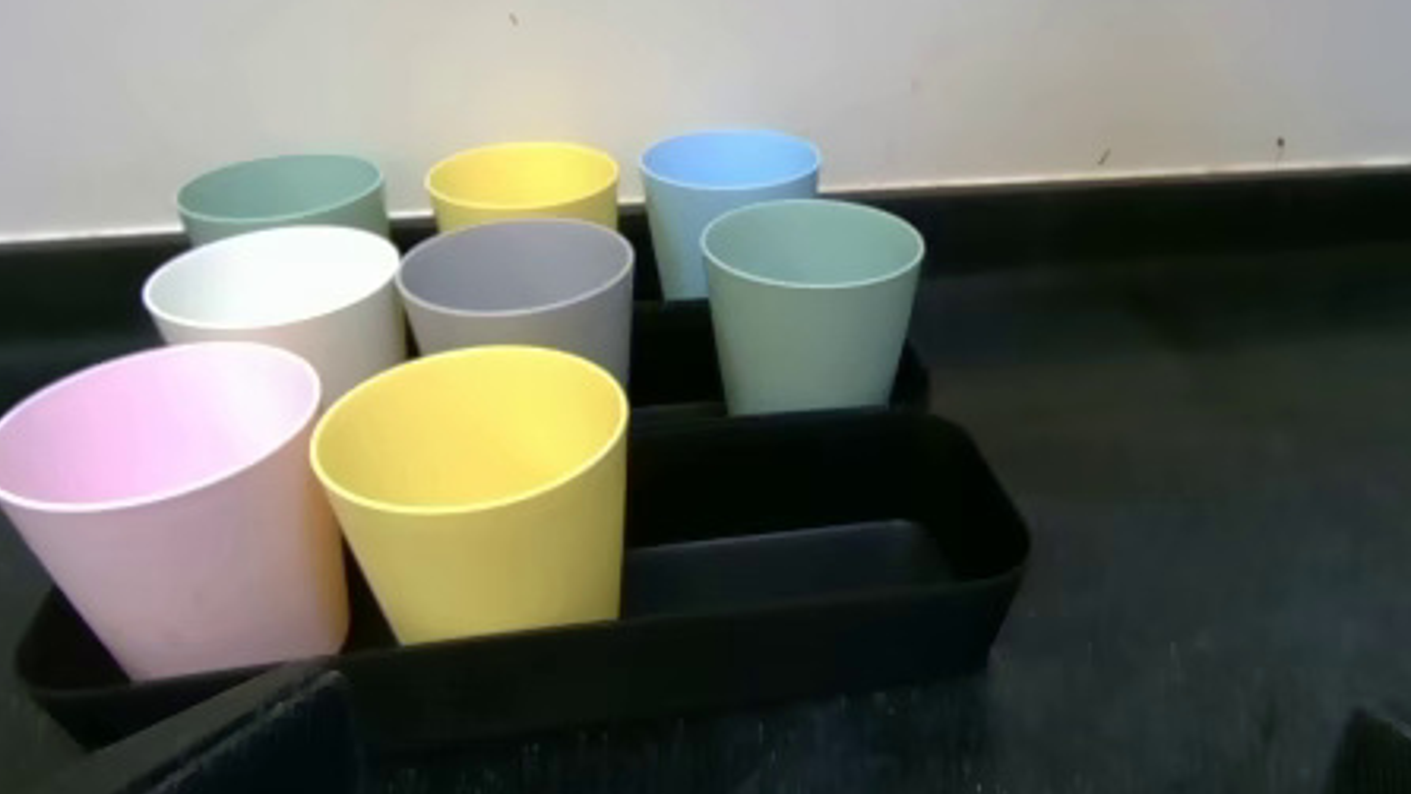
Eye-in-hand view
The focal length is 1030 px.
### I'm wondering whether the yellow cup @ (469, 453) is less wide than 48 mm.
[a] Yes [b] No
[b]

### Report the depth value at the black tray @ (827, 536).
[a] 354 mm [b] 90 mm [c] 701 mm [d] 179 mm
[a]

### How far away does the pink cup @ (147, 463) sit from the point where this was shot?
[a] 423 mm [b] 274 mm [c] 653 mm [d] 1007 mm
[b]

